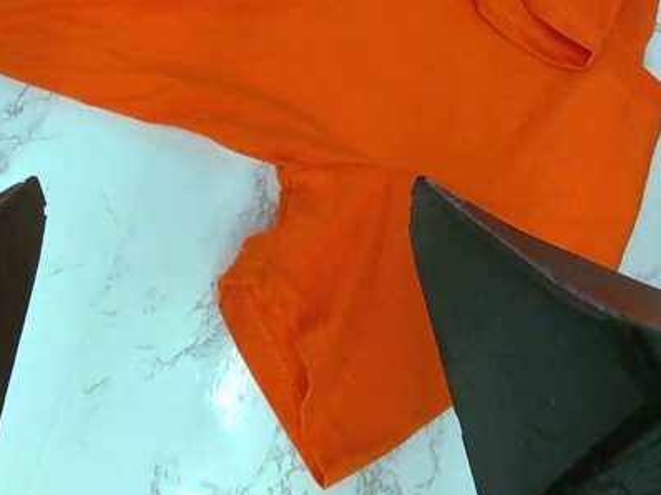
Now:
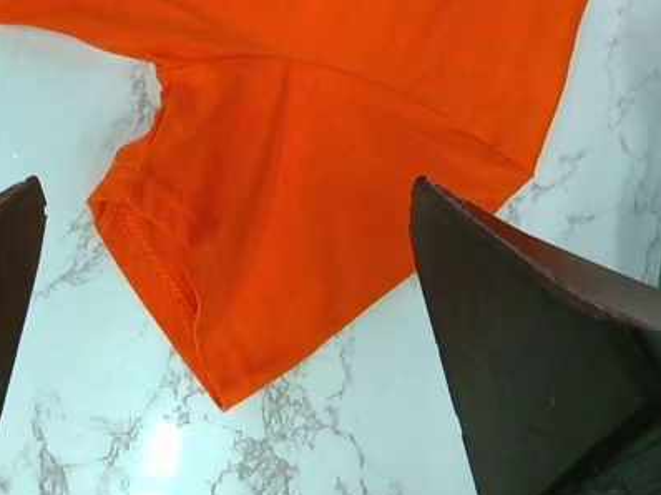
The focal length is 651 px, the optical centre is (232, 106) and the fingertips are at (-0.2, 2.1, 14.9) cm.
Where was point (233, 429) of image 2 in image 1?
out of view
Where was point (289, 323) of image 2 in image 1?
[386, 410]
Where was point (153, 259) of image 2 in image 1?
[267, 340]
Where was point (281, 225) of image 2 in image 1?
[381, 318]
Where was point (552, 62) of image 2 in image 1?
[628, 186]
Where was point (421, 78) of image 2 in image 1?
[509, 194]
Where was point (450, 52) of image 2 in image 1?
[536, 171]
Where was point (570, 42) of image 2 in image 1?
[645, 169]
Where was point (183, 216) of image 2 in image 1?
[295, 303]
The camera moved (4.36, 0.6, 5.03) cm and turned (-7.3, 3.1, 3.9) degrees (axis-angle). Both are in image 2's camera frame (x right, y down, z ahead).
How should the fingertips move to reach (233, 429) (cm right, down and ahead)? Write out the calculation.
Same point in image 1: out of view, so can't triangulate
Depth ≈ 30.6 cm
Right of the camera = (x - centre x) × depth / focal length = (233 - 232) × 30.6 / 651 = 0.0 cm
Down from the camera = (y - centre y) × depth / focal length = (429 - 106) × 30.6 / 651 = 15.2 cm
From the fingertips = (right, down, depth) - fingertips = (0.0, 15.2, 30.6) - (-0.2, 2.1, 14.9) = (0.2, 13.1, 15.7) cm
Between the fingers? no
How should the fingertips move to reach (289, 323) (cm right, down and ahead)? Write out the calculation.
Same point in image 1: (386, 410)
Lens distortion: small
Corrected for the turn = (386, 410) rotated by (7.3, -3.1, -3.9) degrees = (359, 302)
Disparity in x = 359 - 289 = 70 px
Pixels from centre = 359 - 232 = 127 px
Depth = (focal length × move right - pixels from centre × move ahead) / disparity = (651 × 4.36 - 127 × 5.03) / 70 = (2838.36 - 638.81) / 70 = 2199.55 / 70 = 31.4 cm
Right of the camera = (x - centre x) × depth / focal length = (289 - 232) × 31.4 / 651 = 2.7 cm
Down from the camera = (y - centre y) × depth / focal length = (323 - 106) × 31.4 / 651 = 10.5 cm
From the fingertips = (right, down, depth) - fingertips = (2.7, 10.5, 31.4) - (-0.2, 2.1, 14.9) = (2.9, 8.4, 16.5) cm
Between the fingers? no
